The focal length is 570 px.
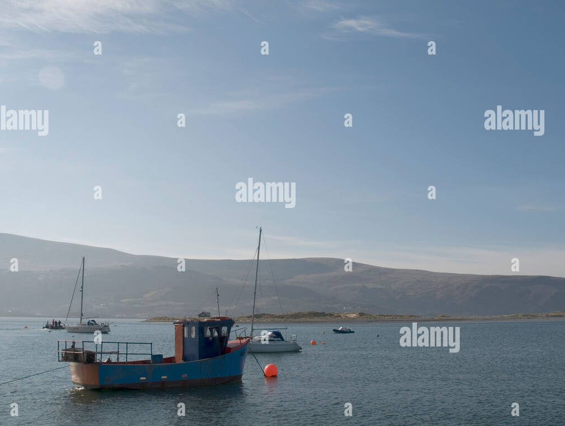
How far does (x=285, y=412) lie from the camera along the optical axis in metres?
37.8

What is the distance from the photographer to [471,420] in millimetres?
35891

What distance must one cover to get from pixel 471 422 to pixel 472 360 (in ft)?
138

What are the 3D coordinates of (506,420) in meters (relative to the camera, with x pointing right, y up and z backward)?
(14.01, -12.99, -36.02)

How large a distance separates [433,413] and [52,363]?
168ft

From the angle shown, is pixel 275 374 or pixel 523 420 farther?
pixel 275 374

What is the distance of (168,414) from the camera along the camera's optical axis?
3774 cm

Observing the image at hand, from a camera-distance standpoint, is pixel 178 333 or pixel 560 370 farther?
pixel 560 370

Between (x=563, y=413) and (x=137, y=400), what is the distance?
29.9m

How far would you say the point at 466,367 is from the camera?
2605 inches

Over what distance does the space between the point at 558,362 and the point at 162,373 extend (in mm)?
51000

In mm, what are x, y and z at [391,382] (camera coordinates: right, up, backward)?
(9901, -15575, -52377)

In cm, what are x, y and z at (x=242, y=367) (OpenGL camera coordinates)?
(-356, -1391, -5093)

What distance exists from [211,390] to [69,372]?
20.4 meters

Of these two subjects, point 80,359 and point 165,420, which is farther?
point 80,359

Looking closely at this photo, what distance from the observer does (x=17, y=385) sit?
50.0 metres

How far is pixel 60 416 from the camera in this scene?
3657 cm

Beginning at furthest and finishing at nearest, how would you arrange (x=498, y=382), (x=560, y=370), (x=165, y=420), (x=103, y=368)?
(x=560, y=370) > (x=498, y=382) > (x=103, y=368) > (x=165, y=420)

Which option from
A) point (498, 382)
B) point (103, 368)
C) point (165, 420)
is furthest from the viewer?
point (498, 382)

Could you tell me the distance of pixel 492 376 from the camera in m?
57.9

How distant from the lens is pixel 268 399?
42931 mm

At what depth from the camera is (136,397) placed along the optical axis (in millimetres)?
43190

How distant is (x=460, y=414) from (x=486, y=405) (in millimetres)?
4616
